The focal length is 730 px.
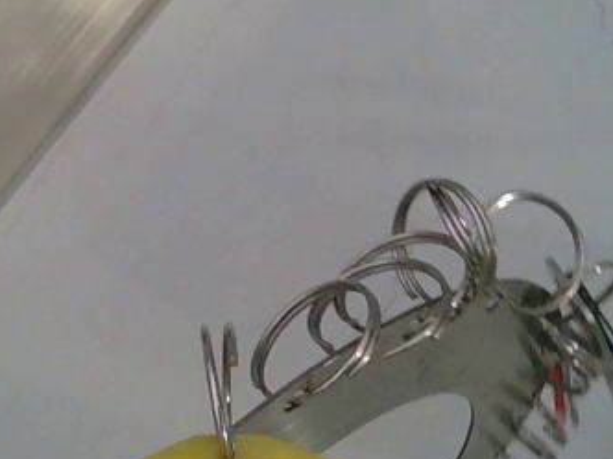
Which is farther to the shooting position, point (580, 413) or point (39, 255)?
point (39, 255)

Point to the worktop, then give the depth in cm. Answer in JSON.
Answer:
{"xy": [403, 4], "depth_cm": 41.4}

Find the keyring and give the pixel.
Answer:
(412, 380)

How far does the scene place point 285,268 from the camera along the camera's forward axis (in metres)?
0.366

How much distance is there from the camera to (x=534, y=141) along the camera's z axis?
339 mm

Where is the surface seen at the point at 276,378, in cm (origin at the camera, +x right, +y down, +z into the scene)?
(-1.5, 7.0, 34.2)

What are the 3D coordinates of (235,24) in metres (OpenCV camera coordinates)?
(-0.047, -0.135, 0.473)

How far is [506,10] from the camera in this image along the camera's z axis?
380 mm

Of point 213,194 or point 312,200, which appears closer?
point 312,200

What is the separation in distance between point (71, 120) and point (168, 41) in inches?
3.76

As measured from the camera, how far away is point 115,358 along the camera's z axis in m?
0.389

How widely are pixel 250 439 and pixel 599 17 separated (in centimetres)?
32.6

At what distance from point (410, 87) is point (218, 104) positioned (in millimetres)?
125

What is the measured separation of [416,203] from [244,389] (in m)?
0.121

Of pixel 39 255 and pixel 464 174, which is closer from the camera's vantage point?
pixel 464 174

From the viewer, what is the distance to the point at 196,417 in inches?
13.74

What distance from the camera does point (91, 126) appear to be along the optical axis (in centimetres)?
49.4

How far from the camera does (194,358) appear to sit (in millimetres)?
366

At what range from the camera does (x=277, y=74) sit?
434 millimetres
